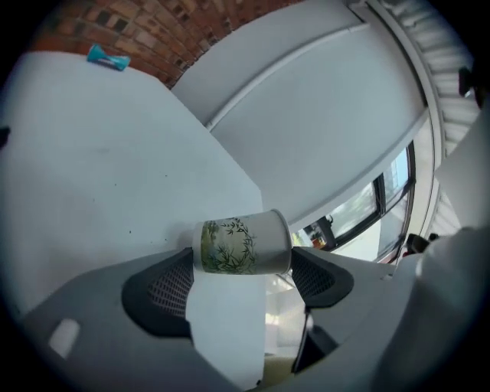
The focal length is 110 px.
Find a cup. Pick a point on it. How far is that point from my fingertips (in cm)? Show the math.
Where the fingertips would meet: pixel (252, 247), depth: about 11.0 cm
Cup: pixel (243, 246), depth: about 8.3 cm
Ahead = object depth - fingertip depth = 8.3 - 11.0 = -2.7 cm
Right of the fingertips: about -0.9 cm
Down from the fingertips: about -1.4 cm
Total distance = sqrt(ahead^2 + right^2 + down^2) = sqrt((-2.7)^2 + (-0.9)^2 + (-1.4)^2) = 3.2 cm
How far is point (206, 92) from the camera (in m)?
0.534
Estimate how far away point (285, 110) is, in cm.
55.2
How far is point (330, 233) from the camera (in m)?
1.201
